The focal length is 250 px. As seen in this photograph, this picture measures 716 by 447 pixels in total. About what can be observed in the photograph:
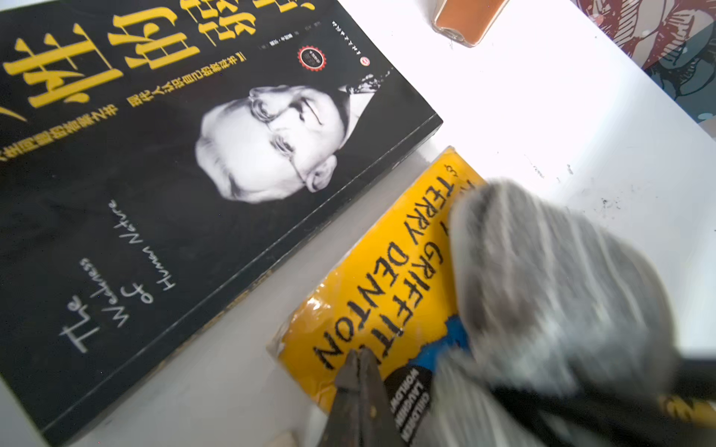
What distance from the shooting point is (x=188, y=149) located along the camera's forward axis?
0.339 feet

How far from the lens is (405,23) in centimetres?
17.4

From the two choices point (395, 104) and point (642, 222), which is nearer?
point (395, 104)

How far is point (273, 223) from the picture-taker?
104 millimetres

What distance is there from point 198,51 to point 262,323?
120mm

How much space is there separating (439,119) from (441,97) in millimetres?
32

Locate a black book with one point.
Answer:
[155,174]

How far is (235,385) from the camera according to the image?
0.315 ft

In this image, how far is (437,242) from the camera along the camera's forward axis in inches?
4.30

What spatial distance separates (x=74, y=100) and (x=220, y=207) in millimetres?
67

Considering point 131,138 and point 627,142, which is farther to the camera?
point 627,142

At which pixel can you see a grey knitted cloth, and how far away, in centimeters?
[543, 271], 8.4 centimeters

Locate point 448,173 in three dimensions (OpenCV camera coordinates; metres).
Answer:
(0.045, -0.021, 0.123)

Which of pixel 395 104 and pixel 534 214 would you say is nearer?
pixel 534 214

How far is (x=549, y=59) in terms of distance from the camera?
20.0cm

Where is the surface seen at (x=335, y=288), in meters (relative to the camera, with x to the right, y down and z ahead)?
(-0.008, 0.024, 0.095)

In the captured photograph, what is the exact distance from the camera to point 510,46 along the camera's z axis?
194 mm

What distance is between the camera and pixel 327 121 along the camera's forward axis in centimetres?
12.5

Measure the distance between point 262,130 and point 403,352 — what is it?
10.6cm
